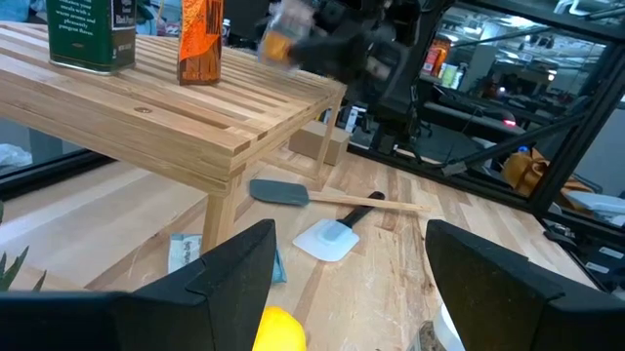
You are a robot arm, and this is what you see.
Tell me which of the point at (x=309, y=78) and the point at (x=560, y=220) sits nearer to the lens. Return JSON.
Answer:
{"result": "point at (x=309, y=78)"}
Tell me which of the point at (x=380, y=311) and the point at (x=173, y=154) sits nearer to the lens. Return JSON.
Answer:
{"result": "point at (x=173, y=154)"}
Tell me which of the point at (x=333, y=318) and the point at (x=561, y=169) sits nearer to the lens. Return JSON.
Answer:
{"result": "point at (x=333, y=318)"}
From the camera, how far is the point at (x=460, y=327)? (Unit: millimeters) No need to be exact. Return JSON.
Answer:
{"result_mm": 84}
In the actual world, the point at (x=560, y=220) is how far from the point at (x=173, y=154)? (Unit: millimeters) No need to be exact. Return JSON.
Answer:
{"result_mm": 808}
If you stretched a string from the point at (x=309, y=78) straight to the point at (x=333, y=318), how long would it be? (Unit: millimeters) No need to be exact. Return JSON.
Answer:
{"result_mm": 302}
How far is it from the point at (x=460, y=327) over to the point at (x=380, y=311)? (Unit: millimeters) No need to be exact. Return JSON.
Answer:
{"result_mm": 248}
